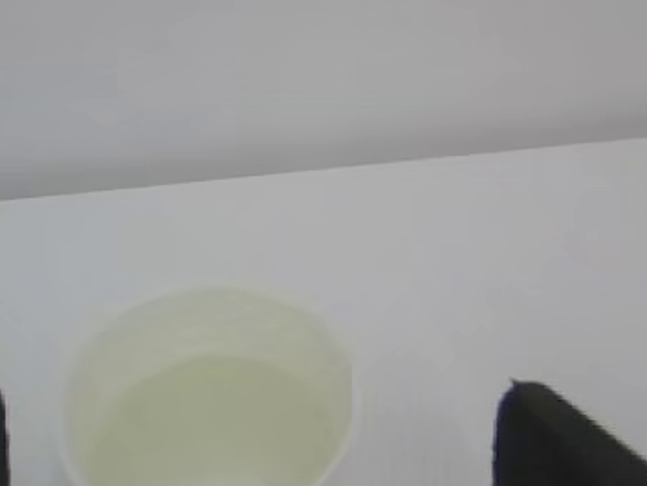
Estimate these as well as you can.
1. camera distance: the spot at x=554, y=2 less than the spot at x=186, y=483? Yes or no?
no
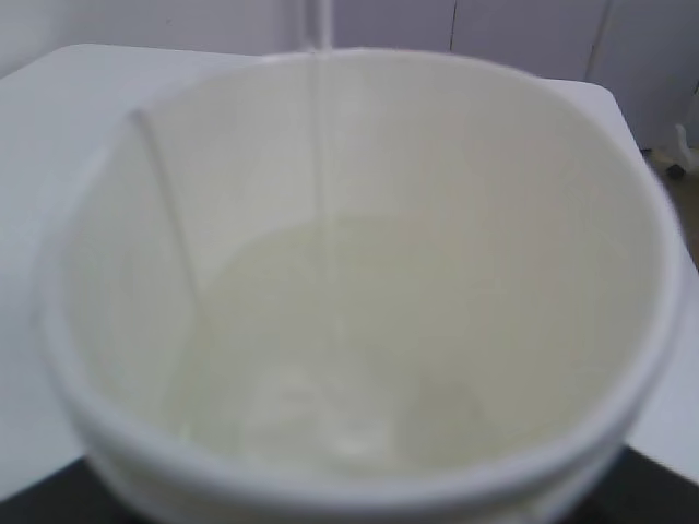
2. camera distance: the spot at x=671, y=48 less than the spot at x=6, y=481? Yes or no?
no
